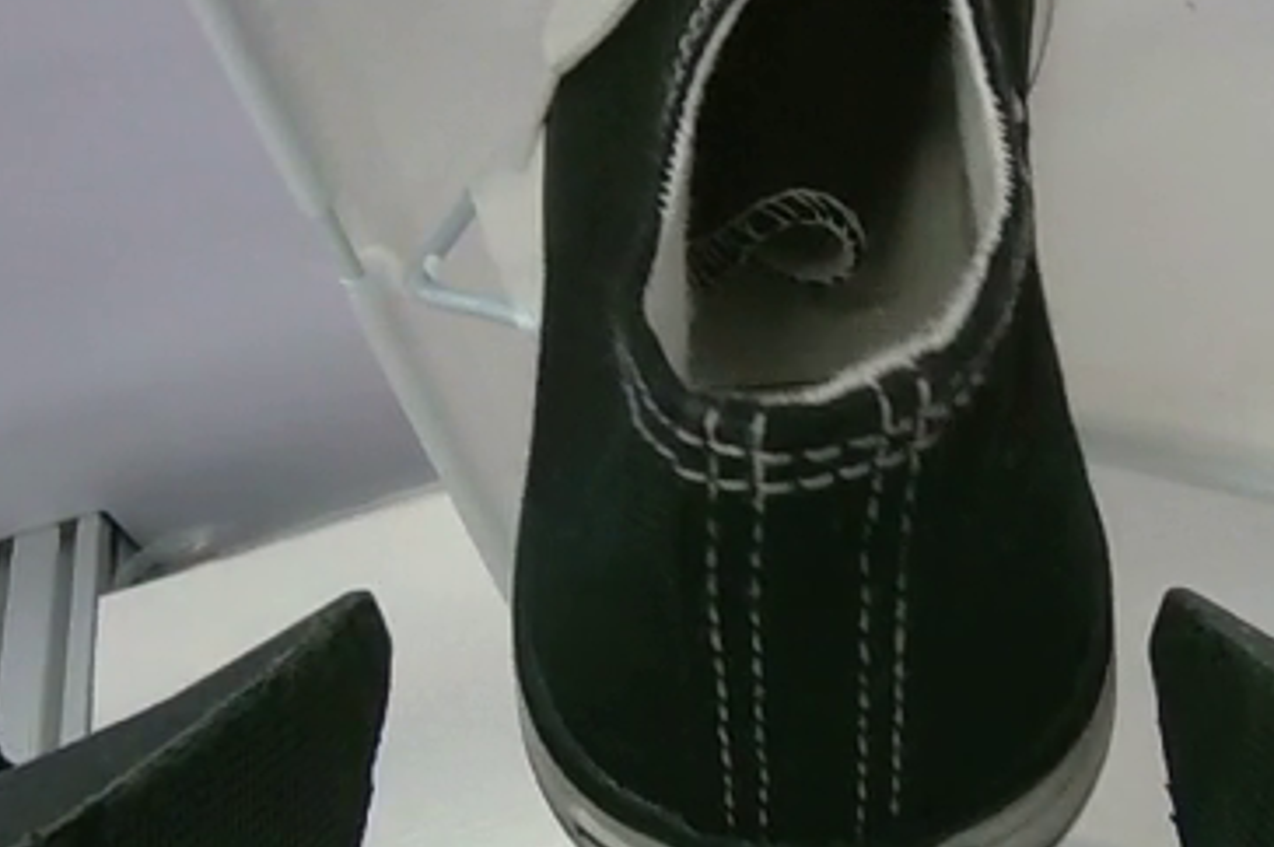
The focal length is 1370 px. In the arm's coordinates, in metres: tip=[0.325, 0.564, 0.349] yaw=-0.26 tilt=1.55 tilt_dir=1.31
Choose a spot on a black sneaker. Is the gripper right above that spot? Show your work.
Black sneaker: at (806, 477)
Where the gripper would land: (762, 635)
Error right in the image ~ 0.010 m
Error up in the image ~ -0.021 m (measured parallel to the ground, though from here the point appears above the landing spot)
Image right, in the arm's axes = (cos(yaw), sin(yaw)) = (cos(-0.26), sin(-0.26)) = (0.966, -0.257)
Image up, in the arm's axes = (-sin(yaw), cos(yaw)) = (0.257, 0.966)
Move = error right * image right + error up * image up = 0.010 * (0.966, -0.257) + (-0.021) * (0.257, 0.966) = (0.004, -0.023) m
Target = tip + move = (0.325, 0.564) + (0.004, -0.023) = (0.329, 0.541) m
Length of the move = sqrt(0.004**2 + (-0.023)**2) = 0.023 m
Lined up (within 0.02 m)? 0.023 >= 0.02, so no
